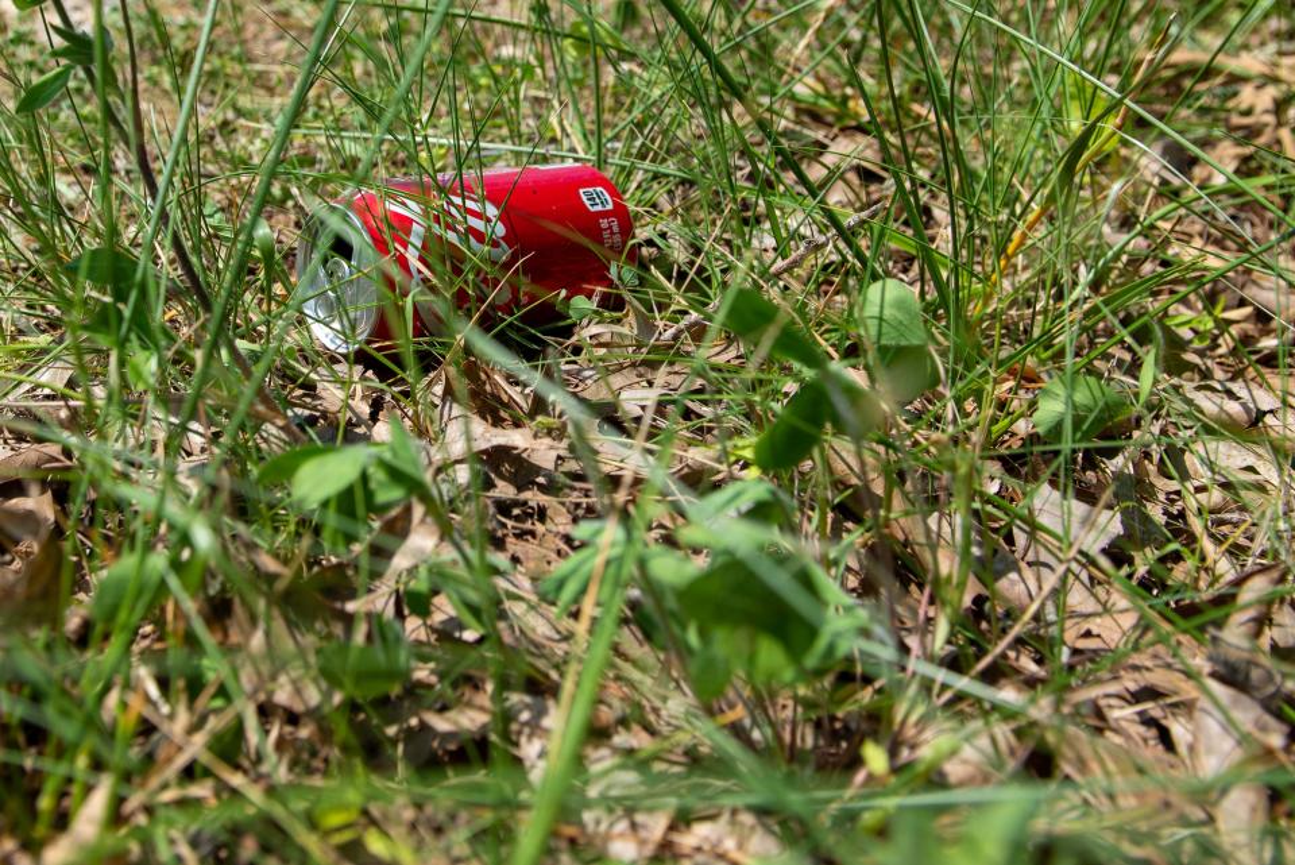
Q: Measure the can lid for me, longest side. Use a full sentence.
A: Lengthwise, the can lid comes in at around 5.3 centimetres.
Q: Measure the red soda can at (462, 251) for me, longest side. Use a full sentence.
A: Lengthwise, the red soda can at (462, 251) comes in at around 12.1 centimetres.
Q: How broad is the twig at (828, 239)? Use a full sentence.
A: The width of the twig at (828, 239) is 0.3 centimetres.
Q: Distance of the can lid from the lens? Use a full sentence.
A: The range from the camera to the can lid is 61.3 centimetres.
